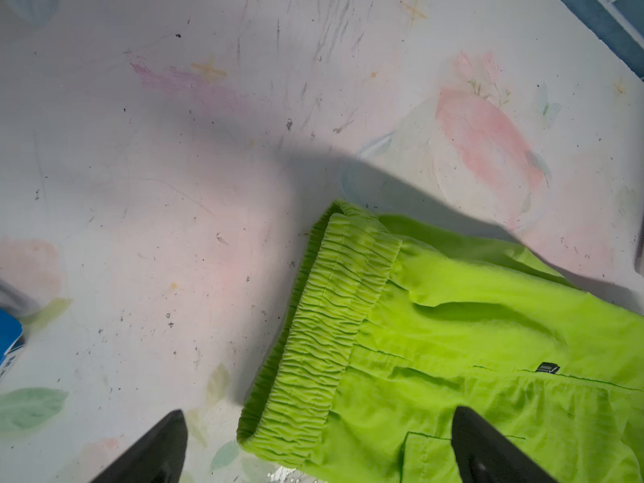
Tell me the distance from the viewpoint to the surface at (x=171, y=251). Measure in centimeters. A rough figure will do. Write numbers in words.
nineteen centimetres

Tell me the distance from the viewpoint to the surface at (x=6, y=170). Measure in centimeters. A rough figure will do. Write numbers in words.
sixteen centimetres

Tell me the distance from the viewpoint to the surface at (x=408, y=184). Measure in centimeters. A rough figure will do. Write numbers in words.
twenty-six centimetres

